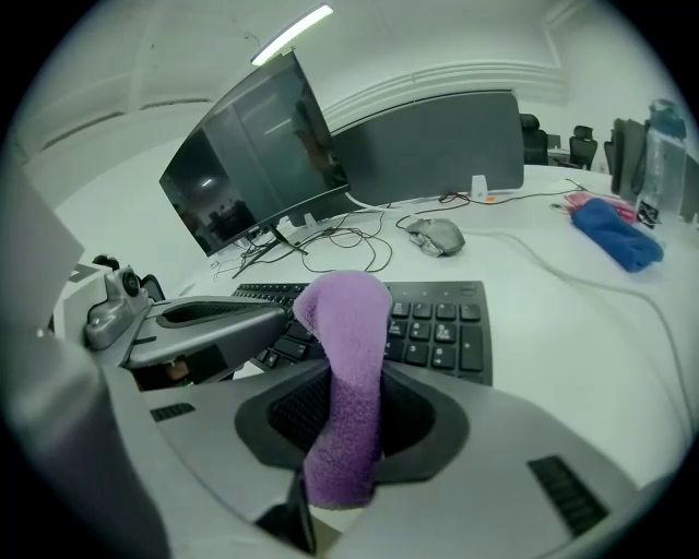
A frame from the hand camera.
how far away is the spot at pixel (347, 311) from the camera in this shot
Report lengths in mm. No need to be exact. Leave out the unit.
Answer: 101
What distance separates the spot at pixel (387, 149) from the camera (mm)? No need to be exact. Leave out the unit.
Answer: 357
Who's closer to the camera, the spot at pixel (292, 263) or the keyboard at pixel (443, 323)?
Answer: keyboard at pixel (443, 323)
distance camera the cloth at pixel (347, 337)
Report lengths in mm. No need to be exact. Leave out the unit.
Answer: 95
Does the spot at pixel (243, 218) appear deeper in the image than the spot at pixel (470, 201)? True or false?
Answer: true
